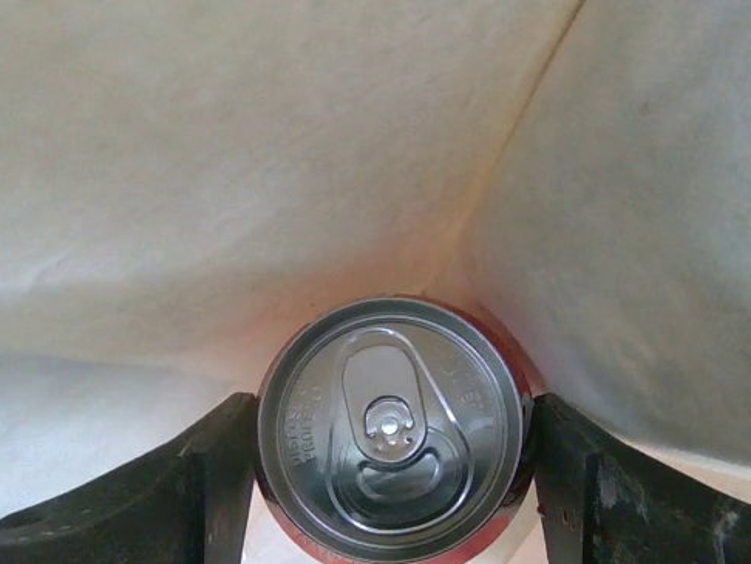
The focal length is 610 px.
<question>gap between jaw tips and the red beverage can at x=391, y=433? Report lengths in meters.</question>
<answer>Looks like 0.03 meters.</answer>
